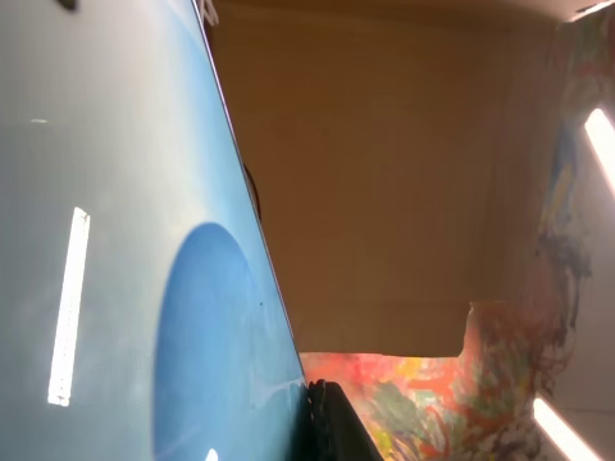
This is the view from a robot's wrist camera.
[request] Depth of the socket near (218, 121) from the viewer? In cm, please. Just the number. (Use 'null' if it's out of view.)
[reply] null
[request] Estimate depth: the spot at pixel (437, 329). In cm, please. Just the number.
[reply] 94.2
